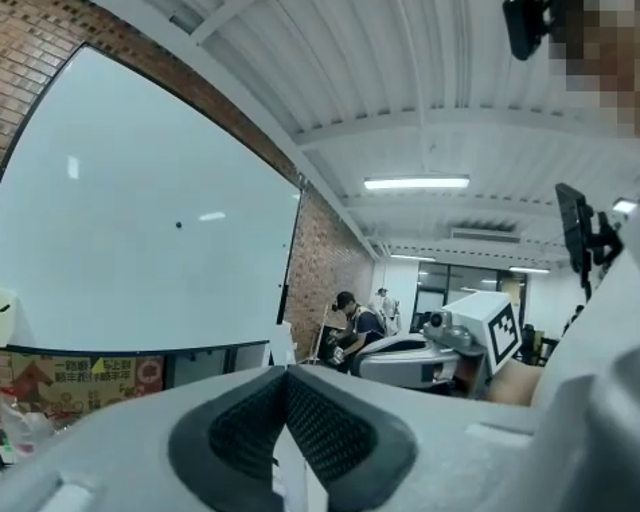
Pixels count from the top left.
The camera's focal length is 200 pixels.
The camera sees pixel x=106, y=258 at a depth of 37.7 centimetres.
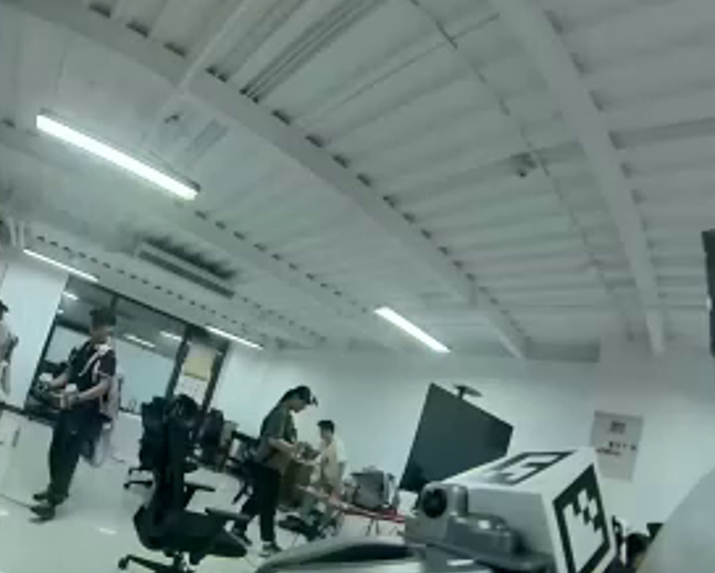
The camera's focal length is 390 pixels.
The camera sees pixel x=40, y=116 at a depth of 198.8 centimetres.
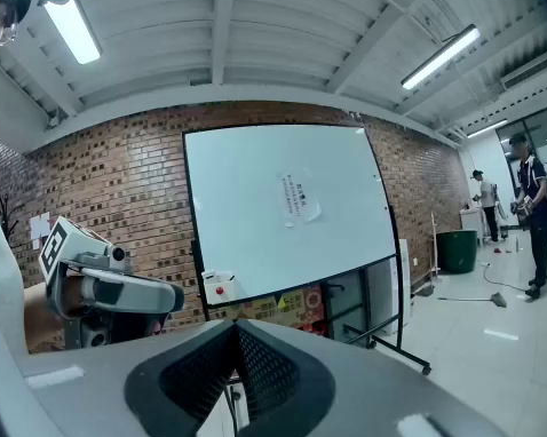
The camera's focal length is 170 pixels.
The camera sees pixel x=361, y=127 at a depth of 115.2 centimetres.
